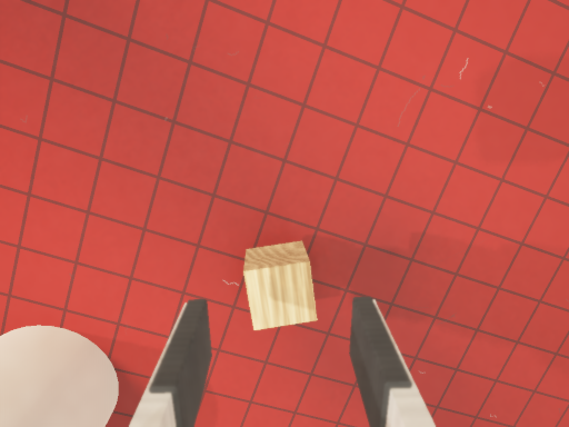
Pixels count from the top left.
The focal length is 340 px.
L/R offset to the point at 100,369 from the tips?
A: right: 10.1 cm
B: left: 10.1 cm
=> B
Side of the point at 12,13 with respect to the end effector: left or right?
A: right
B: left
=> B
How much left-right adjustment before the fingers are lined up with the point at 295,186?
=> right: 0.9 cm
